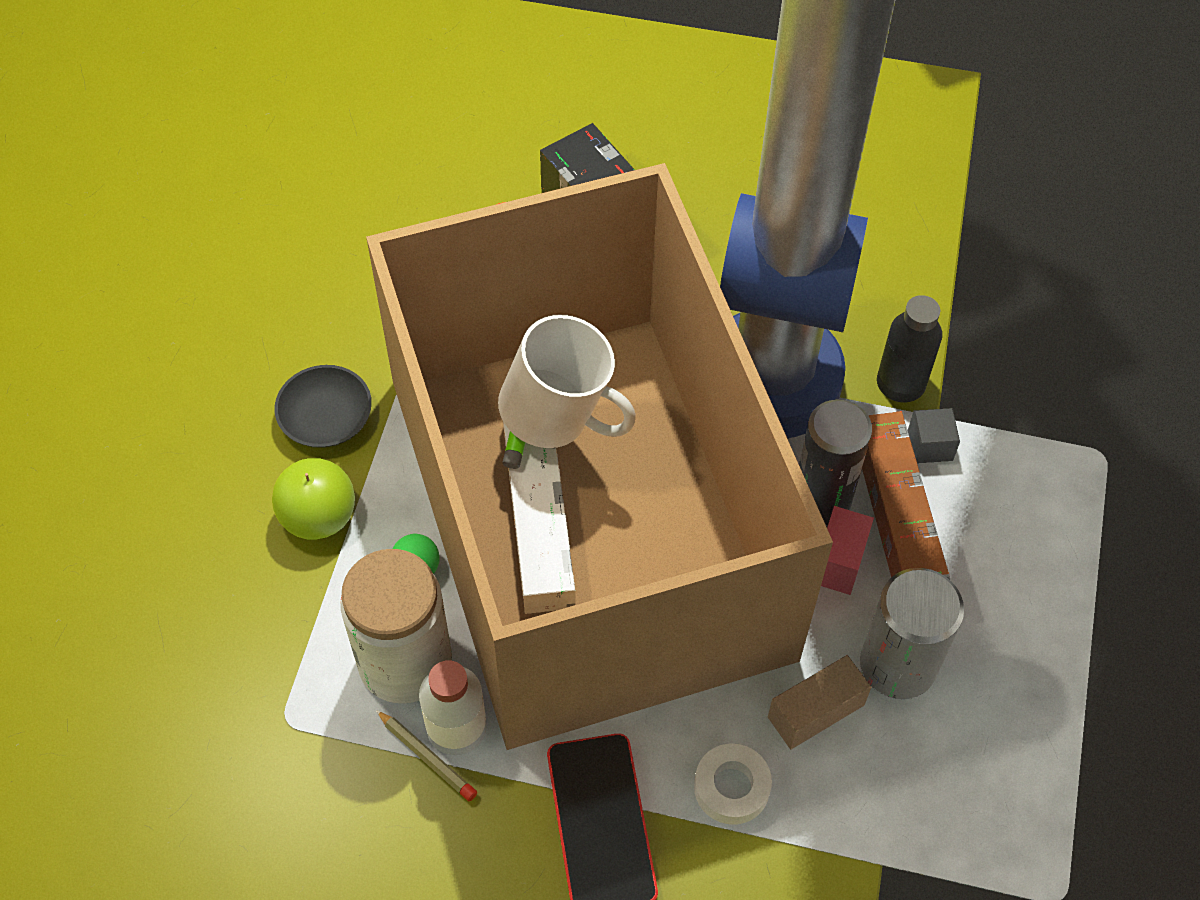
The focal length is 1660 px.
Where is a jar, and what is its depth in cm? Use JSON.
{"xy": [394, 623], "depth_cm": 127.6}
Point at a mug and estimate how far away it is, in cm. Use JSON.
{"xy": [563, 368], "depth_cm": 146.9}
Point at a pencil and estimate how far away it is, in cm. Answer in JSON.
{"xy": [428, 756], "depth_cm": 135.8}
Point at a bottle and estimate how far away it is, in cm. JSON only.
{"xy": [453, 708], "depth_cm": 130.2}
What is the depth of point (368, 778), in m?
1.360
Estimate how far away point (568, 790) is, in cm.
134.6
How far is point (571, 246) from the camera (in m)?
1.451
